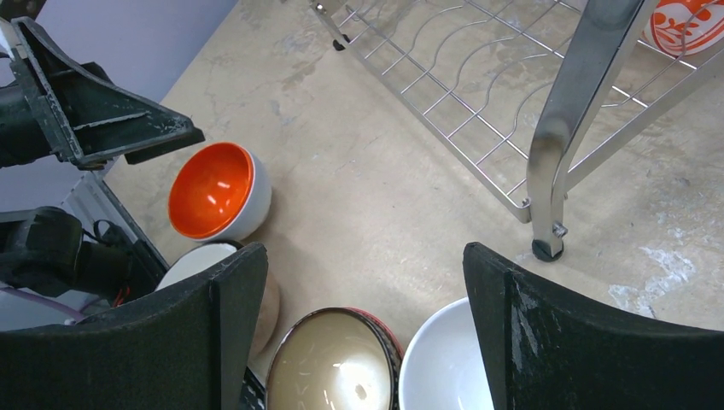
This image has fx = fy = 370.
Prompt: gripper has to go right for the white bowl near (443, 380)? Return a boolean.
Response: true

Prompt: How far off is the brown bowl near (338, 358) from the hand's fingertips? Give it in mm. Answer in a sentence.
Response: Measured from the fingertips, the brown bowl near (338, 358) is 190 mm away.

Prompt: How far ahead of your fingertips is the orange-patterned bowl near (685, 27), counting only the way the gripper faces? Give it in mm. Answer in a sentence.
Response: The approach depth from the fingertips to the orange-patterned bowl near (685, 27) is about 185 mm.

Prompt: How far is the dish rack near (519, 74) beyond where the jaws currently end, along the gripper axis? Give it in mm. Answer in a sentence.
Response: The approach-axis offset between the TCP and the dish rack near (519, 74) is 255 mm.

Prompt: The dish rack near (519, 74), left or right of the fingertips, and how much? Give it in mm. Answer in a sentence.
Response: In the left-right direction, the dish rack near (519, 74) is displaced from the claw by 152 mm to the right.

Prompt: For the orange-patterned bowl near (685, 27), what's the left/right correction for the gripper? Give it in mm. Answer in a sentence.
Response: The arm's lateral step to align the jaws with the orange-patterned bowl near (685, 27) is 228 mm to the right.

